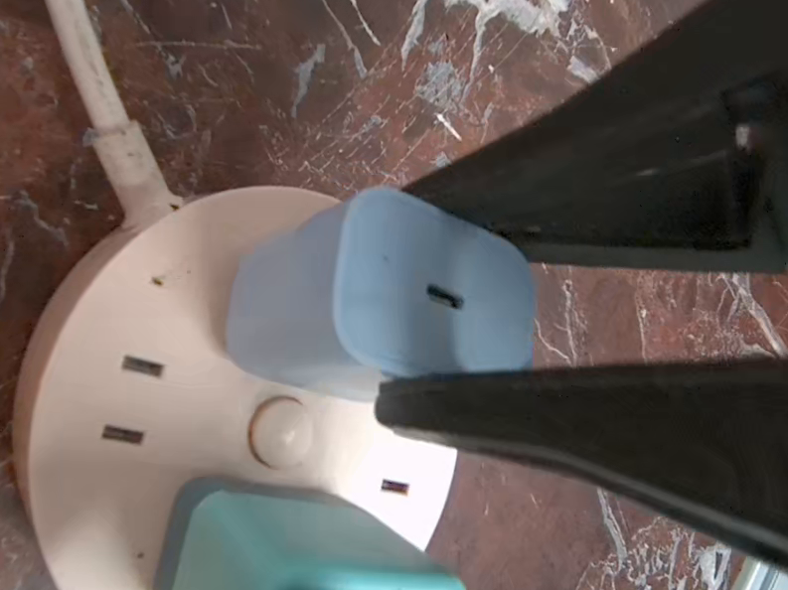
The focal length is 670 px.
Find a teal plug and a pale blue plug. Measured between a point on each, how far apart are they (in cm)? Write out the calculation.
Teal plug: at (284, 581), depth ≈ 9.5 cm
Pale blue plug: at (377, 301), depth ≈ 10.2 cm
Difference in the image plane ≈ 4.0 cm
Depth difference = 10.2 - 9.5 = 0.7 cm
Straight-line distance = √(difference in the image plane² + depth difference²) = √(4.0² + 0.7²) = 4.1 cm
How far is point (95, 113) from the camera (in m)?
0.136
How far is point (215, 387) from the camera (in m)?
0.136
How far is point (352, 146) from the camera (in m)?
0.192
